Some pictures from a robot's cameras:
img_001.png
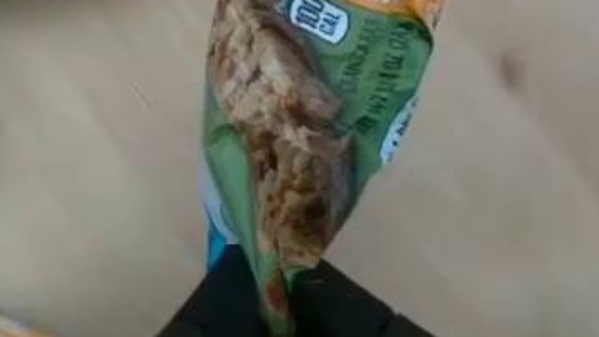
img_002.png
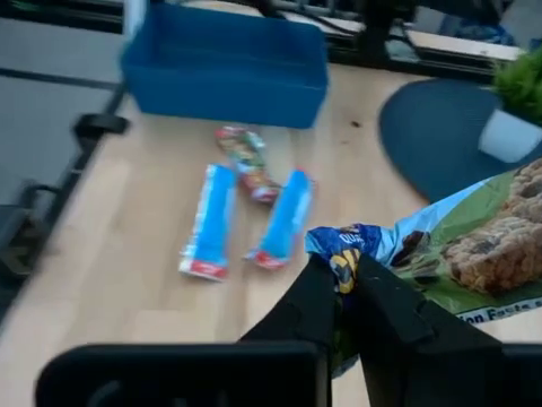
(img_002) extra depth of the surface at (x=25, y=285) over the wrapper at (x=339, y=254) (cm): 22.8
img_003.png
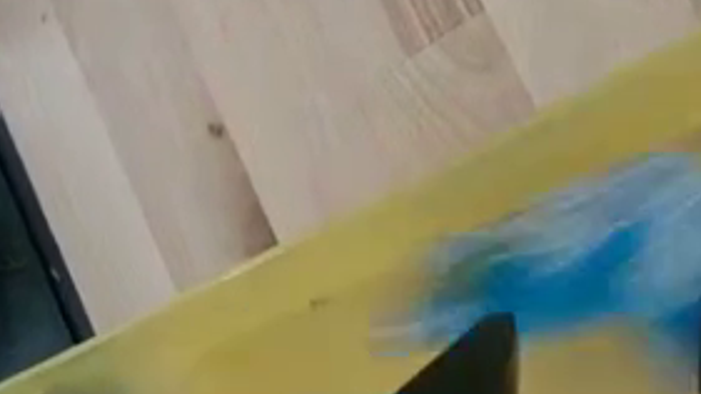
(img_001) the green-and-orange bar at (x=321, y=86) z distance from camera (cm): 9.4
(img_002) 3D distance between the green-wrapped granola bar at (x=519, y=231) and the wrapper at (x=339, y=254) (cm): 5.3
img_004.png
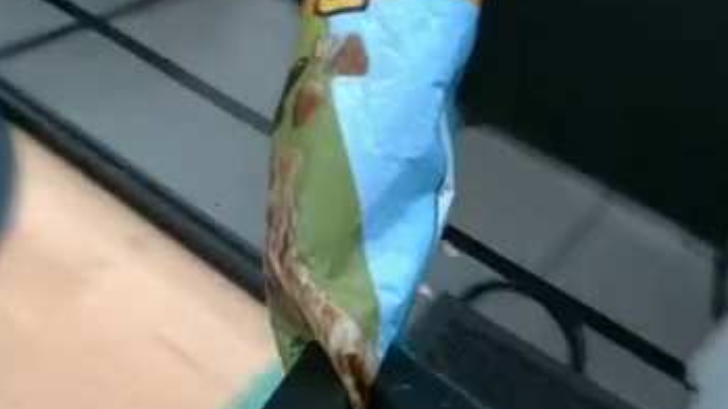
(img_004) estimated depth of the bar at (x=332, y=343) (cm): 9.3
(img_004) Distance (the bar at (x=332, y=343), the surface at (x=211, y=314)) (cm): 32.5
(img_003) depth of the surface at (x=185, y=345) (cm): 28.6
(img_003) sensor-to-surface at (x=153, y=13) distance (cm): 28.0
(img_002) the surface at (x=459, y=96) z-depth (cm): 58.7
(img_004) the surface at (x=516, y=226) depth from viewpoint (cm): 193.6
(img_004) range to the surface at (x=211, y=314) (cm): 40.1
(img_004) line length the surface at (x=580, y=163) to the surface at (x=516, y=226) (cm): 34.7
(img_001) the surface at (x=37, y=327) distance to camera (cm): 12.3
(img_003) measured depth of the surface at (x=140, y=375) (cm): 29.3
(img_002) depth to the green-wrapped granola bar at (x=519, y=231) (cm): 9.9
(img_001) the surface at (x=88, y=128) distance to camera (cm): 13.6
